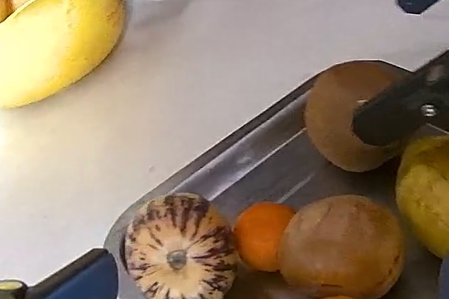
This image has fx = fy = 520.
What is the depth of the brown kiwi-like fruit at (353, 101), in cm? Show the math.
Real size ≈ 5.6 cm
Opposite edges: (353, 61), (353, 171)
Size in the image = 171 - 61 = 110 px
Distance = focal length * real size / size in the image = 520 * 5.6 / 110 = 26.5 cm
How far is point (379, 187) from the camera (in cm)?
26.0
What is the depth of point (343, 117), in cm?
25.0
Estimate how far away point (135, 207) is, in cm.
27.7
